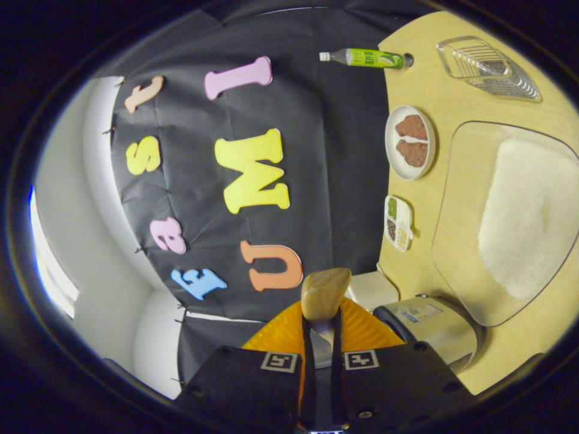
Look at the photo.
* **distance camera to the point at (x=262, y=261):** 87 cm.
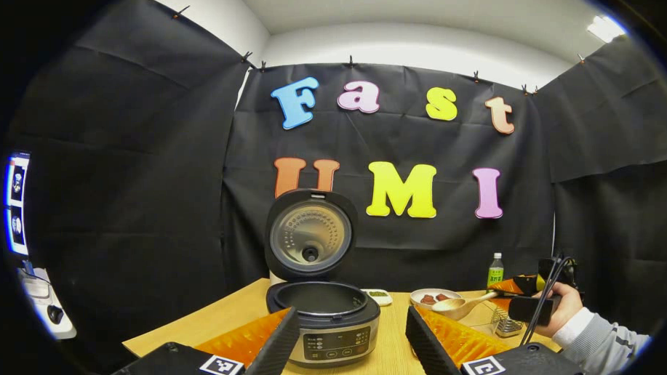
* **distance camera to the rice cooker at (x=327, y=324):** 30 cm.
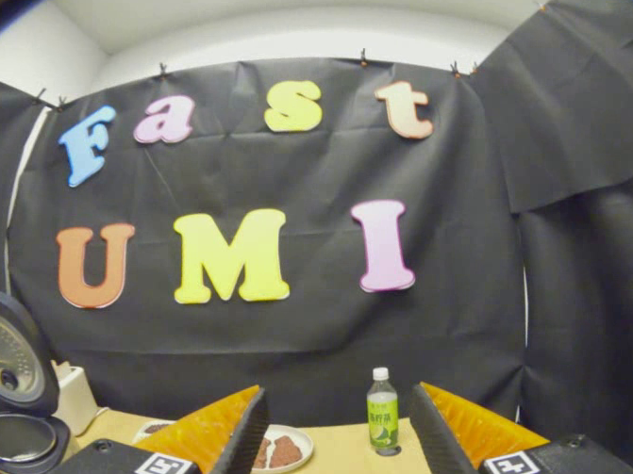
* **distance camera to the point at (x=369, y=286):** 87 cm.
